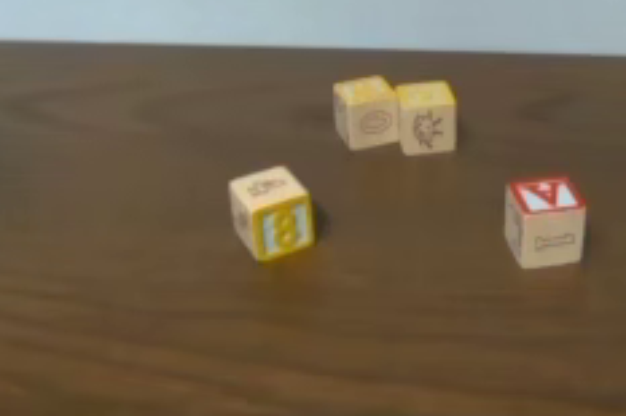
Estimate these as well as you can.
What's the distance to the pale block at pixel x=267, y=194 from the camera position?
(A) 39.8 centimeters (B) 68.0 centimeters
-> (A) 39.8 centimeters
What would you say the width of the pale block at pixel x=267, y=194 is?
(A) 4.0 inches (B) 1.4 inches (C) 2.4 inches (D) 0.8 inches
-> (B) 1.4 inches
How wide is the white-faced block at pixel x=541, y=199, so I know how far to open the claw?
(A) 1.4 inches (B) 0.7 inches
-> (A) 1.4 inches
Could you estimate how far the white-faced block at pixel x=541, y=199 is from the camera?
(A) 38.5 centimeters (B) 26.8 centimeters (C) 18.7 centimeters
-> (A) 38.5 centimeters
